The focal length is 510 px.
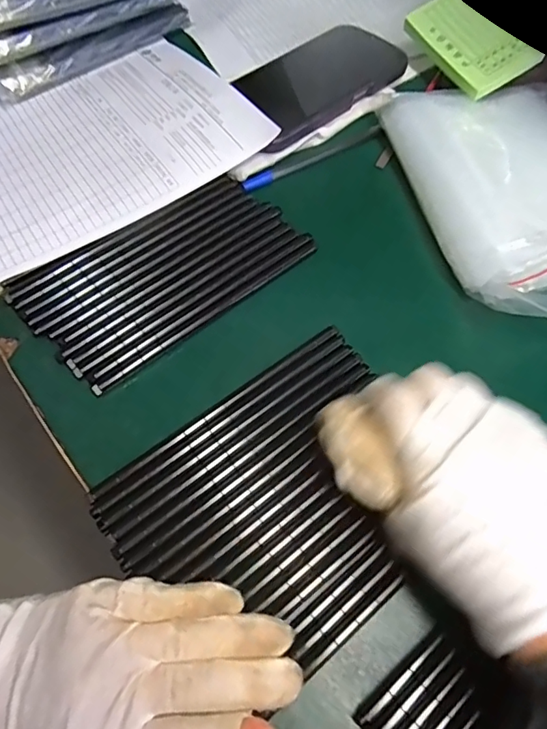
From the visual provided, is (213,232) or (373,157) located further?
(373,157)

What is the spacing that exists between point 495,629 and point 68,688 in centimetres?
17.6

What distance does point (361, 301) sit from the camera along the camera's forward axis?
1.190 ft

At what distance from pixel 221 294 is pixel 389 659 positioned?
225 mm

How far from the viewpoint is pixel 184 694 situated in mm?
216

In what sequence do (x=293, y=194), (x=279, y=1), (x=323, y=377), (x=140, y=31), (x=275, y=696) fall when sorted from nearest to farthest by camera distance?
(x=275, y=696)
(x=323, y=377)
(x=293, y=194)
(x=140, y=31)
(x=279, y=1)

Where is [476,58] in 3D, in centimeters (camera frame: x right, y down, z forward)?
(16.4, -24.8, 41.1)

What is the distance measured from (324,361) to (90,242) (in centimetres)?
17.8

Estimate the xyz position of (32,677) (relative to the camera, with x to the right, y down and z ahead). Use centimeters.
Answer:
(-10.5, 13.7, 22.2)

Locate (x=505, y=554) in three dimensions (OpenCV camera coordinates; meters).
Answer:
(0.093, 0.076, 0.204)

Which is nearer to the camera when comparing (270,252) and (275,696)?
(275,696)

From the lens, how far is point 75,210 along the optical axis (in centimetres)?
35.6

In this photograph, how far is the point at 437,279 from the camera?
0.35 m

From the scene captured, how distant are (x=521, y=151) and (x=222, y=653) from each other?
394 mm

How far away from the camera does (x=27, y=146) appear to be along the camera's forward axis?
391mm

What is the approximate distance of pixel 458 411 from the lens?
233mm

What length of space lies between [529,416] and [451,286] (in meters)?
0.13

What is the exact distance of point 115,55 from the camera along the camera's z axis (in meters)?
0.45

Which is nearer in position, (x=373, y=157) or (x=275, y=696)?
(x=275, y=696)

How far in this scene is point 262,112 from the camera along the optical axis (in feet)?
1.26

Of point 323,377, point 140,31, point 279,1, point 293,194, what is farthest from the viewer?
point 279,1

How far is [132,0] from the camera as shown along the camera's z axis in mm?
436

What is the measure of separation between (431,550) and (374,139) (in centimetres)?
32.1
